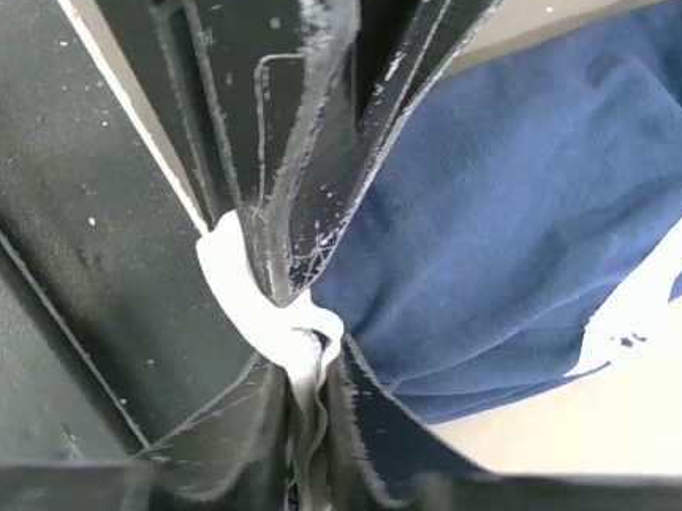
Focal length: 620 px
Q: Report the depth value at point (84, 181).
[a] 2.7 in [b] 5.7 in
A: b
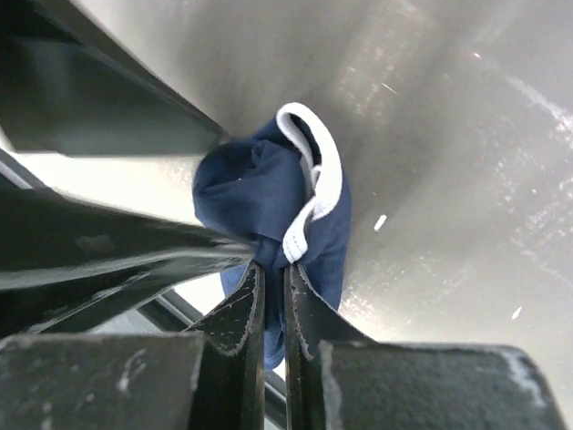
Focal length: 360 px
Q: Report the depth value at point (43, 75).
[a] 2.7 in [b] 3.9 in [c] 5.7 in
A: b
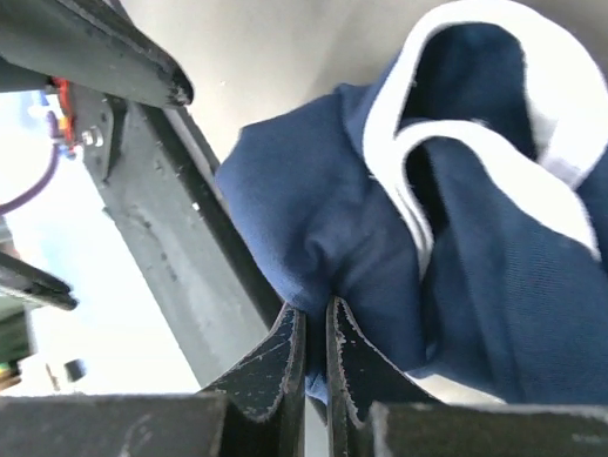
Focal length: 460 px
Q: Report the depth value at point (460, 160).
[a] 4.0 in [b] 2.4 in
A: a
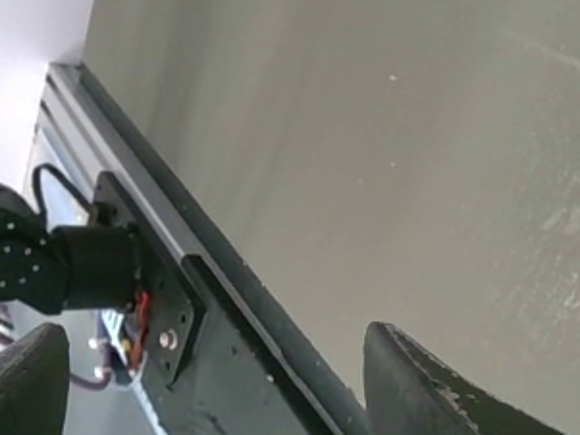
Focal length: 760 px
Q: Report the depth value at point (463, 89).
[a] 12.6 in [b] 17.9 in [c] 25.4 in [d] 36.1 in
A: a
